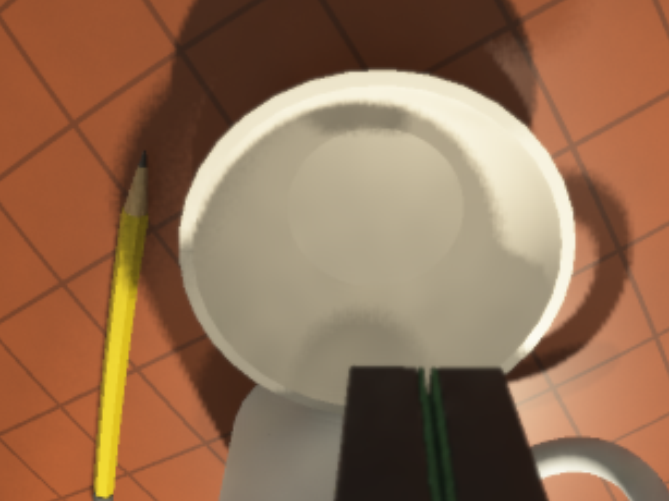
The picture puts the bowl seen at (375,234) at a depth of 7 in.
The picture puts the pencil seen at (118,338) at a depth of 8 in.
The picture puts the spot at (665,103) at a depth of 6 in.
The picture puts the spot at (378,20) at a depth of 6 in.
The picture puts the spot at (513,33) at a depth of 6 in.
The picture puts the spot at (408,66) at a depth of 6 in.
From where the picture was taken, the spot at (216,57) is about 6 in away.
